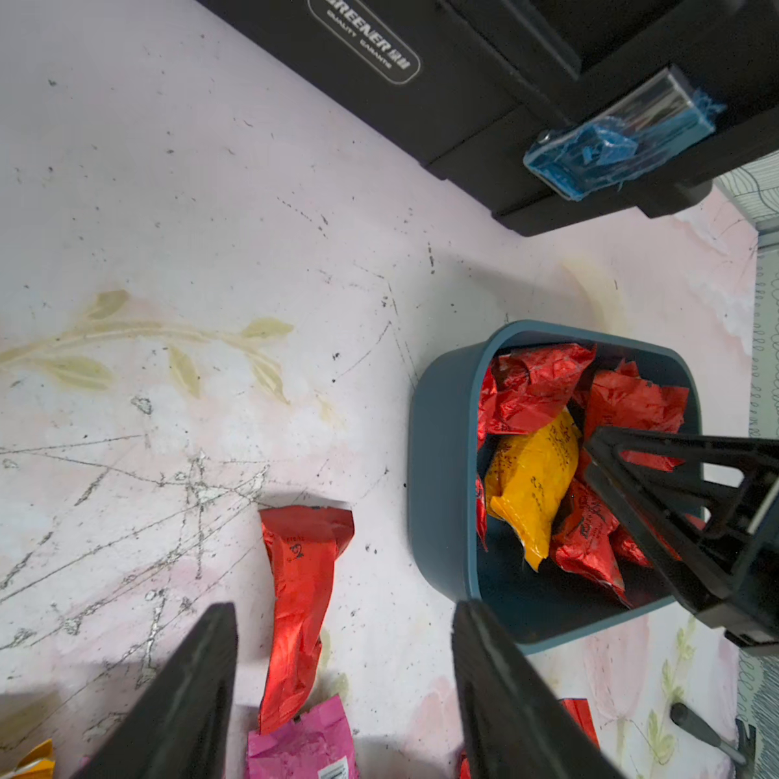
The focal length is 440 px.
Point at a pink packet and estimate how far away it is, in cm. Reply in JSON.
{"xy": [308, 750], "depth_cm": 21.5}
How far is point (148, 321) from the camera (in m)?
0.204
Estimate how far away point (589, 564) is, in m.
0.282
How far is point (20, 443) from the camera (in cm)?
17.8
